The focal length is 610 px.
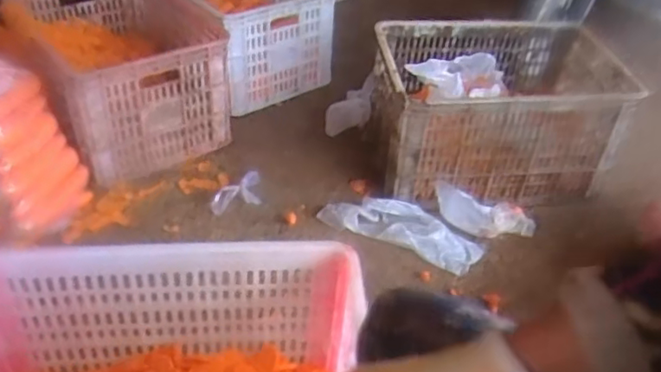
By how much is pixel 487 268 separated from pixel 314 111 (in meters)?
0.76

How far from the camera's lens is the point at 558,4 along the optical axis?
5.980 feet

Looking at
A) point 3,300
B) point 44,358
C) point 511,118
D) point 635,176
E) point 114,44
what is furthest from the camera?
point 114,44

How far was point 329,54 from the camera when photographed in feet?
5.91

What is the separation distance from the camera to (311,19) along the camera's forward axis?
1.69 m

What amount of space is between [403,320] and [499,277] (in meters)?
0.74

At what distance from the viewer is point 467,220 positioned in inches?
53.50

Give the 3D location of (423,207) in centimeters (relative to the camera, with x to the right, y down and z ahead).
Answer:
(21.5, 4.7, 139.0)

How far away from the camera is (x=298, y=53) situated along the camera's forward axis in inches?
66.96

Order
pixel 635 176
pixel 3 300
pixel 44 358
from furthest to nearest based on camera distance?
pixel 635 176 → pixel 44 358 → pixel 3 300

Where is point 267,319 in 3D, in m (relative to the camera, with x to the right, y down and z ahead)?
(-0.097, 0.208, 0.976)

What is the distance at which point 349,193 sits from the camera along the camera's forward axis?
1.49m

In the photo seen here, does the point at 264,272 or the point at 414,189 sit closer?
the point at 264,272

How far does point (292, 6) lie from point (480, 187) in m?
0.71

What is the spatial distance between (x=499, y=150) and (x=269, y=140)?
0.64 metres

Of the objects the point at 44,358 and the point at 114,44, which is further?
the point at 114,44

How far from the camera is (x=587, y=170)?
1.38m

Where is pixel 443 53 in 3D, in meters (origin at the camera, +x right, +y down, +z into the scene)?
(0.294, -0.345, 1.538)

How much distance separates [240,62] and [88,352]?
893 mm

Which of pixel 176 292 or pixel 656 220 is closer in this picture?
pixel 176 292

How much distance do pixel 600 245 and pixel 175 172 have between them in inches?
39.59

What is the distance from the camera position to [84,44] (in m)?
1.67

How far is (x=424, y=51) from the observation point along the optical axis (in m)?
1.56
